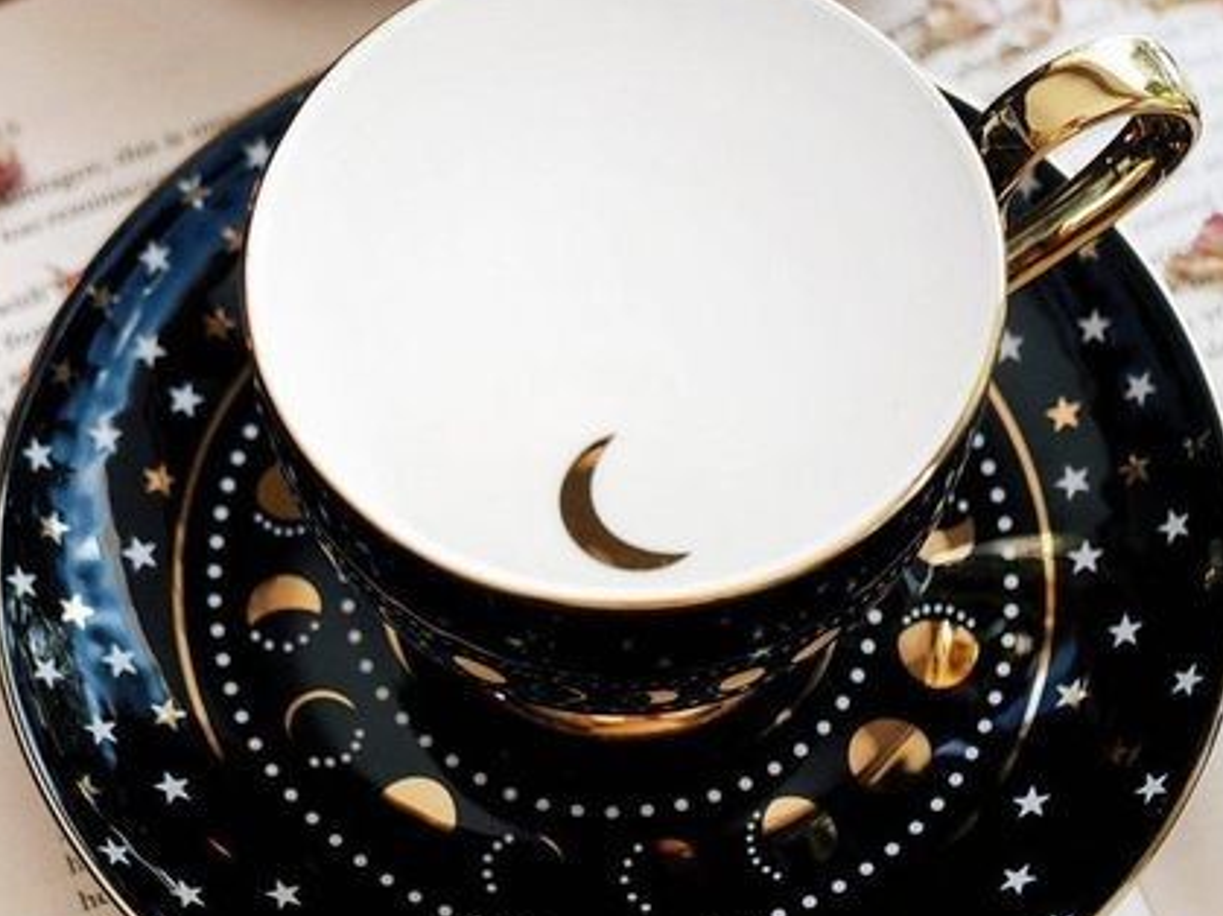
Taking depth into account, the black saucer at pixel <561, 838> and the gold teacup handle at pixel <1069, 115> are ten centimetres apart.
